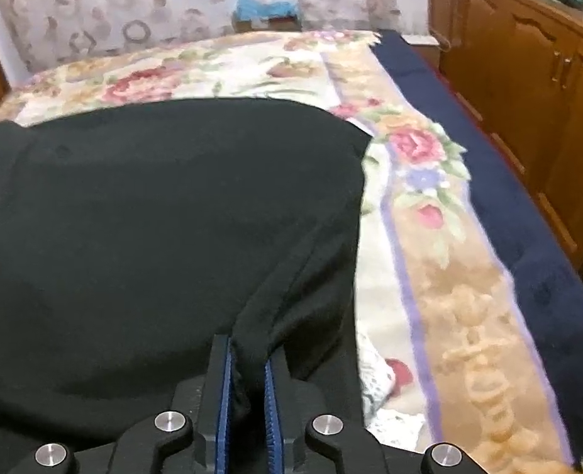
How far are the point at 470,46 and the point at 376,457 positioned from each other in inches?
72.96

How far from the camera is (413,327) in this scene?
0.439m

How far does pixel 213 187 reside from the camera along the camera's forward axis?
0.182 m

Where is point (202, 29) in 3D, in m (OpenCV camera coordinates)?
(-0.442, -1.107, 1.817)

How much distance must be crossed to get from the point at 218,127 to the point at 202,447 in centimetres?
19.7

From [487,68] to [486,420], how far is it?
1.496 meters

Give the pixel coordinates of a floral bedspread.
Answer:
(450, 308)

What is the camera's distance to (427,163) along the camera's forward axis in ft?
2.186

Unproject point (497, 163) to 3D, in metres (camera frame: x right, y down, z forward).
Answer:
(0.411, -0.145, 0.683)

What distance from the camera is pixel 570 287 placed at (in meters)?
0.463

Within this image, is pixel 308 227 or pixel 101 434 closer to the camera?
pixel 101 434

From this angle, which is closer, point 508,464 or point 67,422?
point 67,422

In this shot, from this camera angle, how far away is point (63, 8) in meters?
1.559

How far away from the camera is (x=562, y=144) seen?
985 mm

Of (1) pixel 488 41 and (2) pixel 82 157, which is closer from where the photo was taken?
(2) pixel 82 157

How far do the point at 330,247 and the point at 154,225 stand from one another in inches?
3.09

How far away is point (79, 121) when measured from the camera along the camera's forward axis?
0.874 ft

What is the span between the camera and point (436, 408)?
1.189ft
